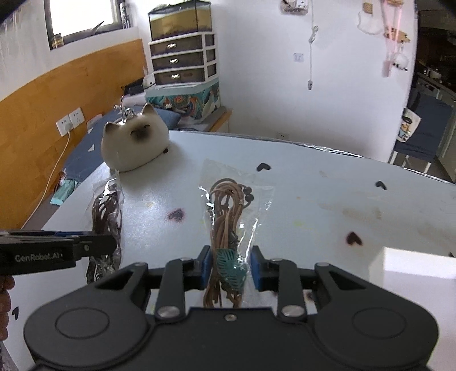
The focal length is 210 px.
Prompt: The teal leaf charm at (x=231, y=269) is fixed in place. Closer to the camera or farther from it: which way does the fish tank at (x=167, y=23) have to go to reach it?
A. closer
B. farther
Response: A

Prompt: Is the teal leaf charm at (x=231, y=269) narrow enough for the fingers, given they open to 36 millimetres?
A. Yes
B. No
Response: A

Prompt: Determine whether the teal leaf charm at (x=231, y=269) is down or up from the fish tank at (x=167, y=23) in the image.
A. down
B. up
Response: A

